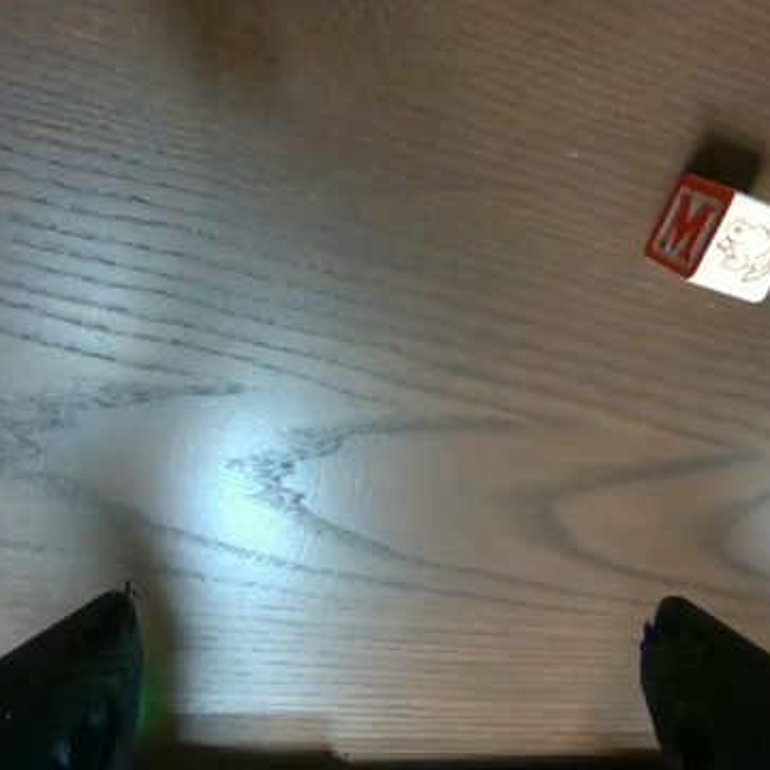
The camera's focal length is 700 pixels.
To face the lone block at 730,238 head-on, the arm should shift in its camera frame up.
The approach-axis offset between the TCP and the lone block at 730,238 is 14.2 cm.
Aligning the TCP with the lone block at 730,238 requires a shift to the right.
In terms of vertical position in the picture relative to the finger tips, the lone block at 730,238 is further up.
